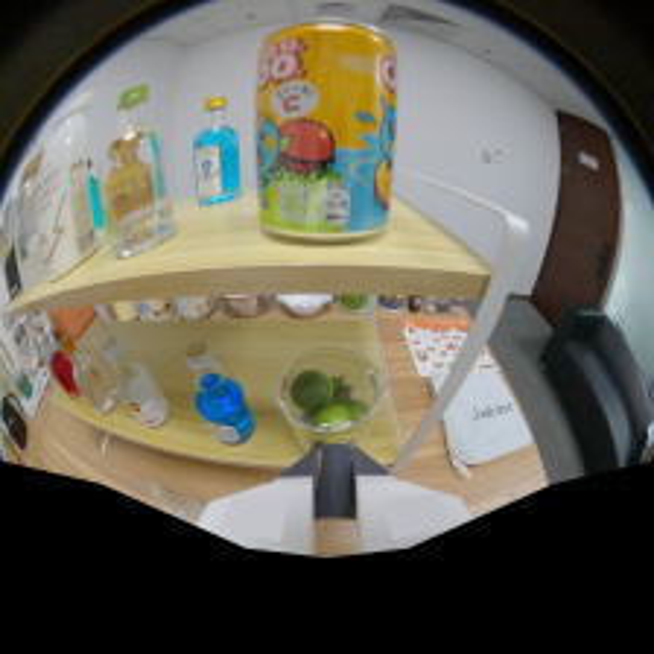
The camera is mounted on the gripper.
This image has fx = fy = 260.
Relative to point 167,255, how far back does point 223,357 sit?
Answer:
7.5 in more distance.
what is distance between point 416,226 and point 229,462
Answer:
8.6 in
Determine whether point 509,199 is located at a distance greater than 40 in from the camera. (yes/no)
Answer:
Yes.
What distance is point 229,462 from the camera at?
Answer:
The camera is 7.2 in from point 229,462.
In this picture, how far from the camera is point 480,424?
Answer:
13.8 in or so.
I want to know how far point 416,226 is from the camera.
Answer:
4.6 in.
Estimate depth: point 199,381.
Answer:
It's roughly 6.1 in from the lens.
